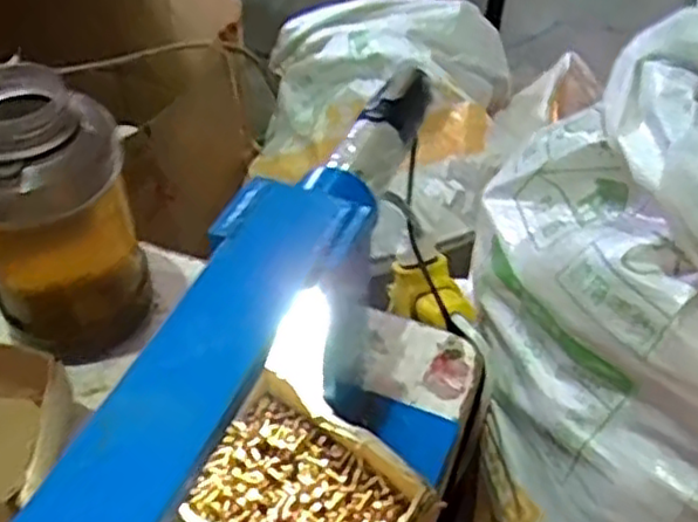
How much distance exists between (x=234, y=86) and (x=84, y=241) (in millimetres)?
638

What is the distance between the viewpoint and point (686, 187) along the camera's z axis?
0.427 meters

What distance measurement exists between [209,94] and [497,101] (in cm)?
46.9

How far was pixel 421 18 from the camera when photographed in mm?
1185

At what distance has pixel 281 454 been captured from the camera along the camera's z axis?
47.4 cm

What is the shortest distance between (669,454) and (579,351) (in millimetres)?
79

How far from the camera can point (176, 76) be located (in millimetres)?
1405

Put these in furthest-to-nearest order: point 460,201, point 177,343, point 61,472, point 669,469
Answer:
point 460,201, point 669,469, point 177,343, point 61,472

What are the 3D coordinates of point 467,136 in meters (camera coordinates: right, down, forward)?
(0.157, -0.165, 1.068)

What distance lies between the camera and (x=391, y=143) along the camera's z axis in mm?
499

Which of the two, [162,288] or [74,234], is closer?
[74,234]

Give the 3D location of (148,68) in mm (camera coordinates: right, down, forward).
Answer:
(-353, -339, 1403)

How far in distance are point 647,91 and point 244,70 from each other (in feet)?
2.426

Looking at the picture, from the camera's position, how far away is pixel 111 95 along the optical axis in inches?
55.69

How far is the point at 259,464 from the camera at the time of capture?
1.549 ft

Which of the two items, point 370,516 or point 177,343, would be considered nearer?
point 177,343

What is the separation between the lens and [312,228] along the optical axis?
0.413 metres

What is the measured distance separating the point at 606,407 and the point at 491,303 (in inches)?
4.78

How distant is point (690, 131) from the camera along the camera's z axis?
436 millimetres

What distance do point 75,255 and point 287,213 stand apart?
7.37 inches

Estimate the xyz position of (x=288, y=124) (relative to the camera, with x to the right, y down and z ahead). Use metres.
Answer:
(-0.090, -0.203, 1.193)

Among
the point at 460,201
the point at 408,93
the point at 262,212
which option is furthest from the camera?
the point at 460,201

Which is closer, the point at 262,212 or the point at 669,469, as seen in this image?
the point at 262,212
